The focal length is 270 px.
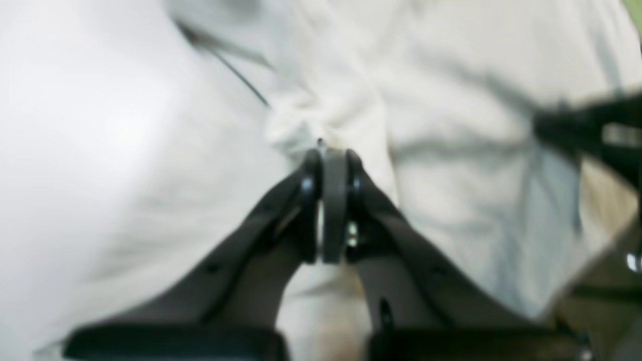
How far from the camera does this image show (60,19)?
0.134m

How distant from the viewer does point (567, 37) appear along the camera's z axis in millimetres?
244

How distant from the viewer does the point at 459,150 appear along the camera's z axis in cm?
19.3

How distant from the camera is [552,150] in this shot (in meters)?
0.223

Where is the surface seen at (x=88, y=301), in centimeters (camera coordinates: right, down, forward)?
(-10.7, 5.3, 12.1)

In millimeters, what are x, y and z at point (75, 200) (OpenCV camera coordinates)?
(-116, 8, 125)

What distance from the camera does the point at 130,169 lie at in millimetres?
132

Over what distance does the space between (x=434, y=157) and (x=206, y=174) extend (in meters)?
0.147

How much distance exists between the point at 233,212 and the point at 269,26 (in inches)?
4.30

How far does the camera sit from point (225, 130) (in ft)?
0.500

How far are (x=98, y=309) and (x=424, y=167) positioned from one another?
0.641 feet

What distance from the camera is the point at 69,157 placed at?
12.6 centimetres

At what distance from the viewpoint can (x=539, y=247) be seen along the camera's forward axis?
0.213m

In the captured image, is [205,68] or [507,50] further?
[507,50]

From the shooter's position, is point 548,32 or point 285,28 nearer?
point 285,28

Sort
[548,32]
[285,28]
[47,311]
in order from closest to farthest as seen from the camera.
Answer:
[47,311] → [285,28] → [548,32]

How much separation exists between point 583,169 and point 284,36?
26.6 centimetres

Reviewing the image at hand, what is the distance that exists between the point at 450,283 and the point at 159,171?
136 millimetres

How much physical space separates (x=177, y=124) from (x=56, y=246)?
77 mm

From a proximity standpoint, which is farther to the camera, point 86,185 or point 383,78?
point 383,78

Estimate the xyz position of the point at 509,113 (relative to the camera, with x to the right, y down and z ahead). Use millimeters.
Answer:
(143, -55, 211)

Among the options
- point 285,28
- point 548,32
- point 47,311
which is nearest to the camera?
point 47,311

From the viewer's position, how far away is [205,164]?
0.470 feet
